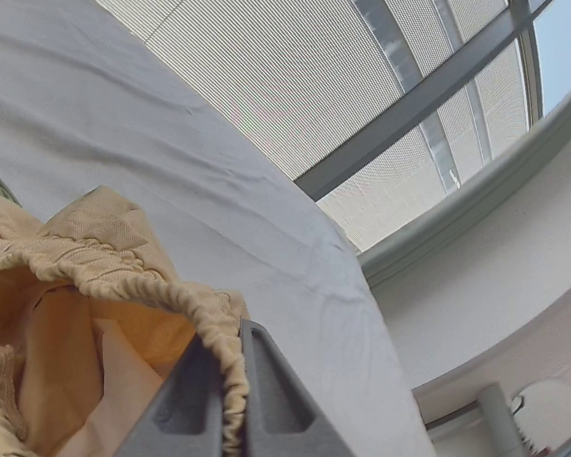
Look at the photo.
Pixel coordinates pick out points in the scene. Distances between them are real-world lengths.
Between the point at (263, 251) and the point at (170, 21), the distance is 36.1 in.
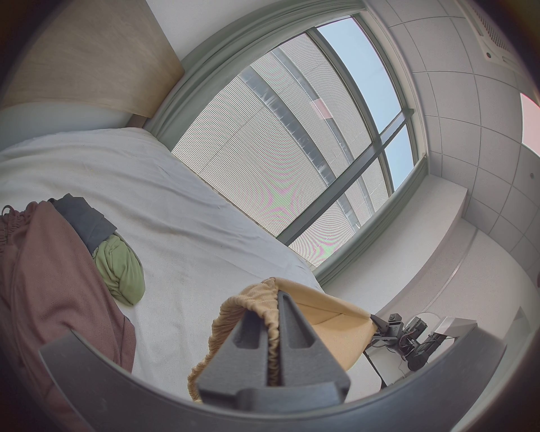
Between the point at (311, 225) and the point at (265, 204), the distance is 22.4 in.
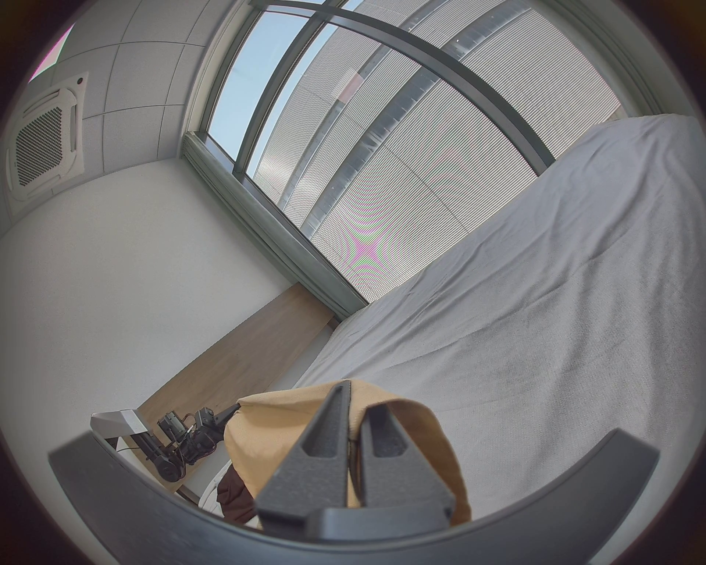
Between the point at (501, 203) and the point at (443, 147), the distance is 16.9 in.
